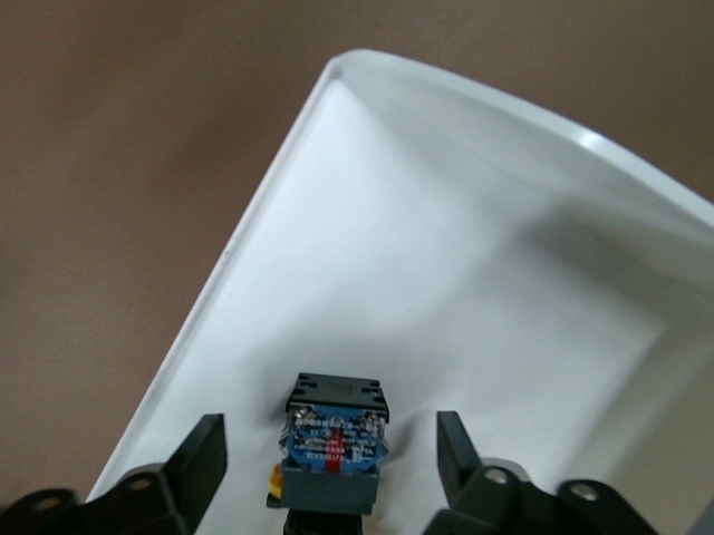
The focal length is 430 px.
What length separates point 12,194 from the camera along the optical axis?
36.3cm

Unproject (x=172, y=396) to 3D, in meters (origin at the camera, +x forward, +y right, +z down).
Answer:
(0.170, -0.074, 0.050)

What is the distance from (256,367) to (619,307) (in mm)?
154

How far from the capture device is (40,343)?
1.254ft

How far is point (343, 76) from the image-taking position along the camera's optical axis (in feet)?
0.50

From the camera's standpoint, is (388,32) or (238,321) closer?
(238,321)

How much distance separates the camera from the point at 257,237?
0.16 meters

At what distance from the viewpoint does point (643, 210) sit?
122 millimetres

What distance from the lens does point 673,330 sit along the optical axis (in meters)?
0.18

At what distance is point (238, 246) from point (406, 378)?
89 millimetres

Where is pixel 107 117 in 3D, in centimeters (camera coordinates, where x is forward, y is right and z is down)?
(35.8, -21.1, -12.7)

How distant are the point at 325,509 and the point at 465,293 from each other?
9.8 centimetres

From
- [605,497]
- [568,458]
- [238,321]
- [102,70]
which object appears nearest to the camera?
[605,497]

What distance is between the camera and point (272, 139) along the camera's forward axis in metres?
0.36

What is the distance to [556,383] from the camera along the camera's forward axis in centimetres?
18.6

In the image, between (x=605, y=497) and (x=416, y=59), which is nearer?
(x=605, y=497)

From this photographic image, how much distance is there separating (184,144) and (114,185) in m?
0.07

